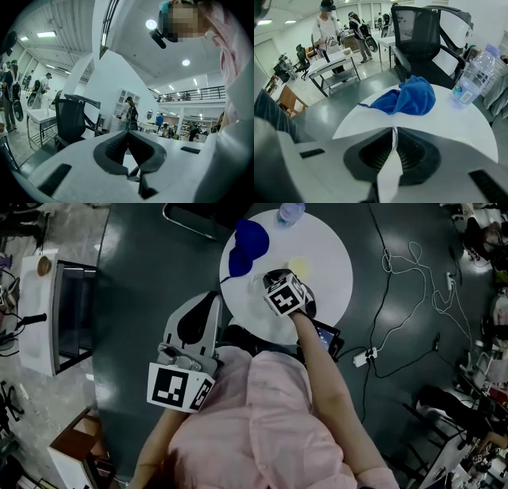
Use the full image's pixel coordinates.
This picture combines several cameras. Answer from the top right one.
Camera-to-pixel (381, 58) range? about 1.92 m
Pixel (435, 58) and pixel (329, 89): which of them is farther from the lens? pixel (329, 89)
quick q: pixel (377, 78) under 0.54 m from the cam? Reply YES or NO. NO
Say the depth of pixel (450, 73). about 0.75 m
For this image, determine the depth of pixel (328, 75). about 1.91 m
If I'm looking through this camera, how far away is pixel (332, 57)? about 0.94 m
